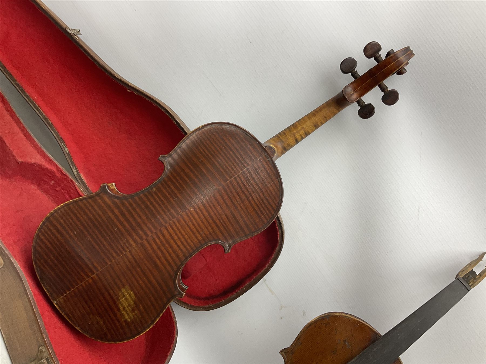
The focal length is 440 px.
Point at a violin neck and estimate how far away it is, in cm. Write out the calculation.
Location: (304, 126)
Edge pixels: (269, 151), (345, 98)
Size in the image = √((345 - 269)² + (151 - 98)²) = 93 px
Real size ≈ 12.7 cm
Distance = focal length · real size / size in the image = 440 · 12.7 / 93 = 60.1 cm
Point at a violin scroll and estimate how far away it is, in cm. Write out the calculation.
Location: (376, 72)
Edge pixels: (344, 96), (410, 49)
Size in the image = √((410 - 344)² + (96 - 49)²) = 81 px
Real size ≈ 10.8 cm
Distance = focal length · real size / size in the image = 440 · 10.8 / 81 = 58.7 cm
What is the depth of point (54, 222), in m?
0.537
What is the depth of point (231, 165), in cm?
55.0
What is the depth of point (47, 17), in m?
0.594
